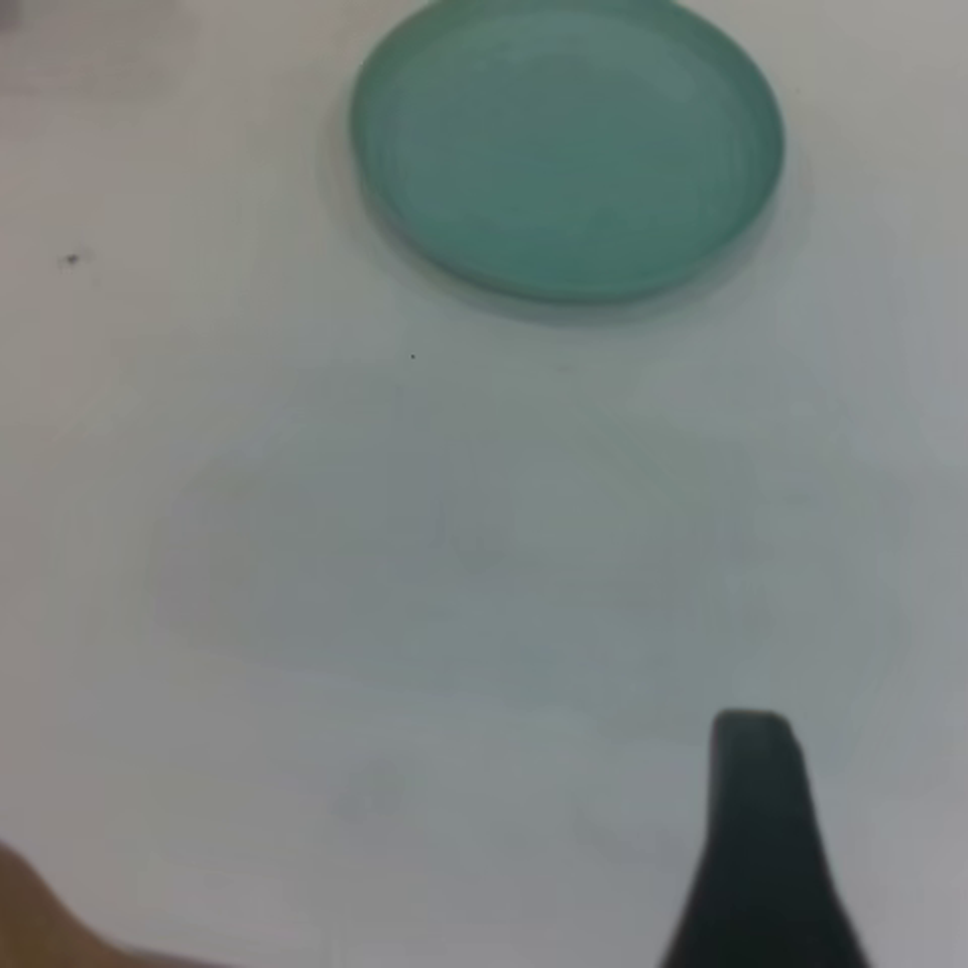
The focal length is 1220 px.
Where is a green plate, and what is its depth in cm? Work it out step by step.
Position in the image: (563, 150)
Edge pixels: (355, 150), (783, 150)
Size in pixels = 783 − 355 = 428 px
Real size ≈ 20.1 cm
Depth = focal length × real size ÷ size in pixels = 1220 × 20.1 ÷ 428 = 57.3 cm
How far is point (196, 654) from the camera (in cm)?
45.2
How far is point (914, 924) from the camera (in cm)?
41.6
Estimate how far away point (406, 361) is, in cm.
52.4
